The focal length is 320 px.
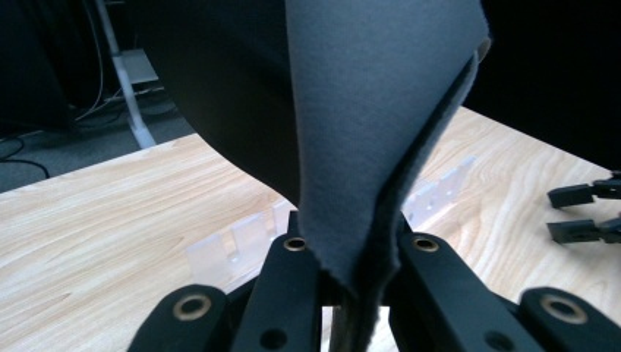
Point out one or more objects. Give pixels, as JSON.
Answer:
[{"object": "dark grey felt sheet", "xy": [366, 110]}]

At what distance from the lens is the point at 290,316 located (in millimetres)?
56
